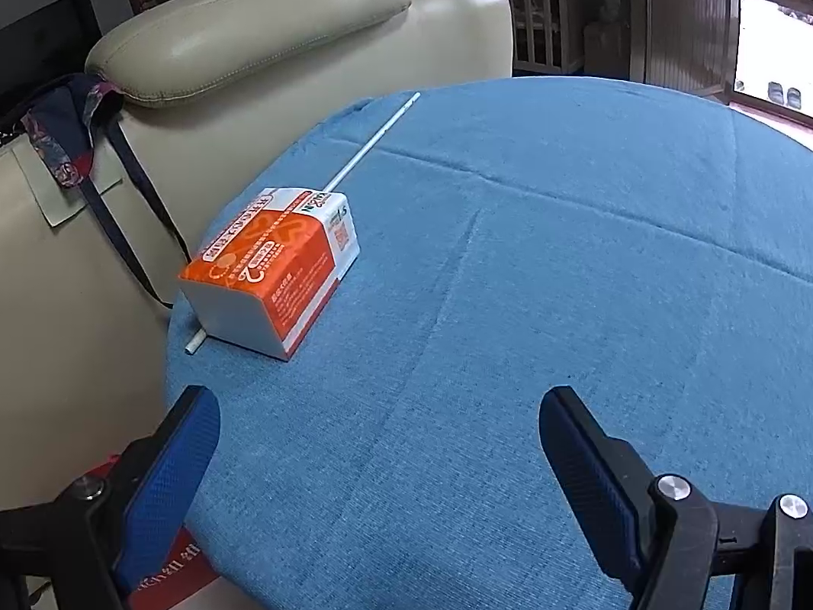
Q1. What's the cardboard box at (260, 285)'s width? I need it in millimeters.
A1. 99

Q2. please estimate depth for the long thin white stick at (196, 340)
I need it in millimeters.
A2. 370

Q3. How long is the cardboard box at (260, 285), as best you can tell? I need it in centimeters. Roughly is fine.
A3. 14

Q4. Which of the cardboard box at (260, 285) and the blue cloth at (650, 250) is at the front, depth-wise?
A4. cardboard box

